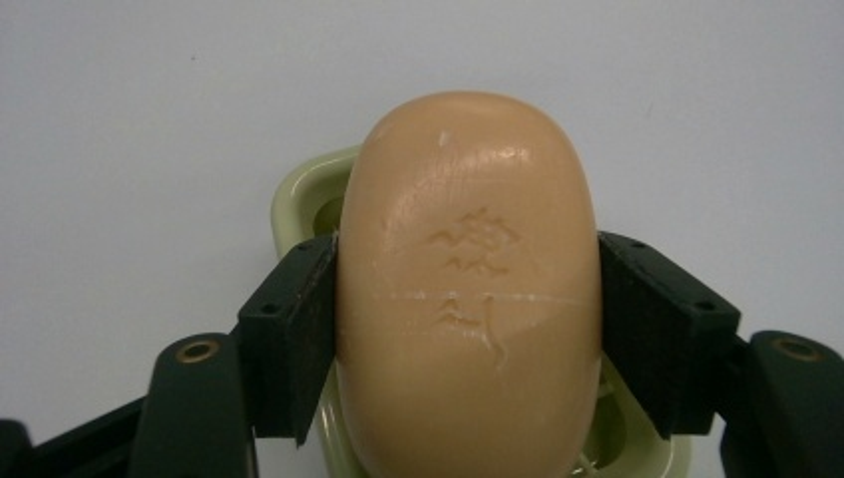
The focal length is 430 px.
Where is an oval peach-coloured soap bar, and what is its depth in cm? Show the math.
Position in the image: (470, 271)
Opposite edges: (339, 284), (598, 284)
Apparent size = 598 - 339 = 259 px
Physical size ≈ 5.1 cm
Depth = focal length · physical size / apparent size = 430 · 5.1 / 259 = 8.5 cm
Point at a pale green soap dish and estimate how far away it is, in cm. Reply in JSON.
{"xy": [626, 451], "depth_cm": 10.5}
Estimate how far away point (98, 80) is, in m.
0.200
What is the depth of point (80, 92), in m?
0.197
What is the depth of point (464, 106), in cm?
9.1
